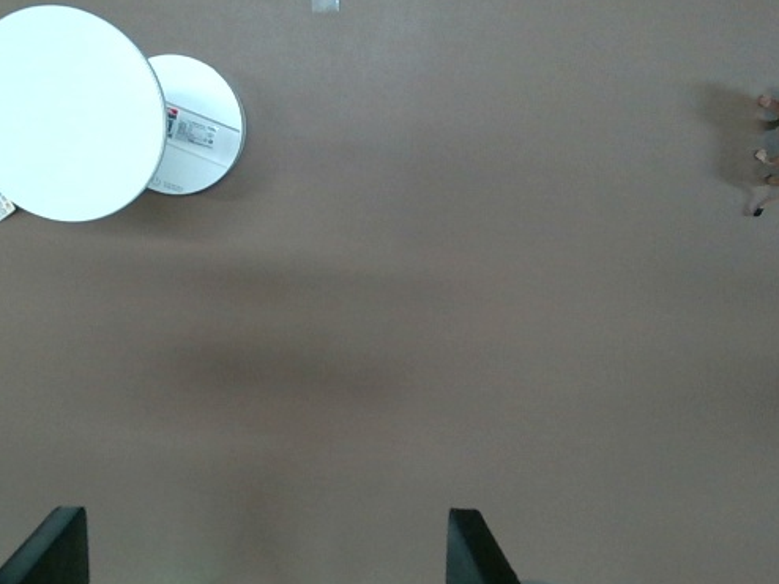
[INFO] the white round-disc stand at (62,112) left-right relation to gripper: left
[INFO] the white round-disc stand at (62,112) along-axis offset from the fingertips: 7.4 inches
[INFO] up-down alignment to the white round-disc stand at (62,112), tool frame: 5.7 inches up
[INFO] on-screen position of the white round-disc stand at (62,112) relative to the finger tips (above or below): above
